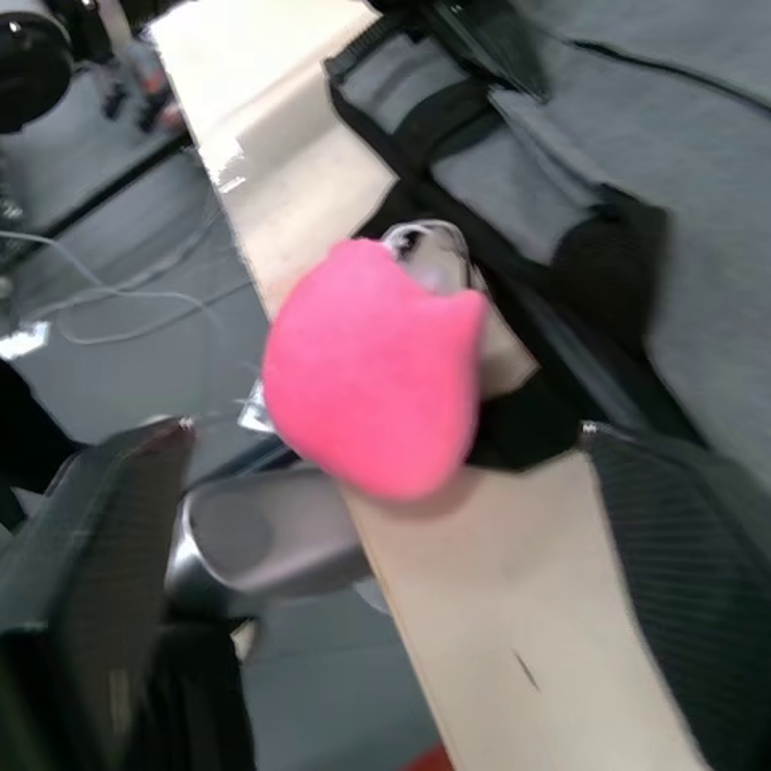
the fuzzy pink plush broader than 0.05 m

Yes

How much is the distance from the fuzzy pink plush at <371, 354> to the grey fabric at <746, 338>?

Roughly 0.110 m

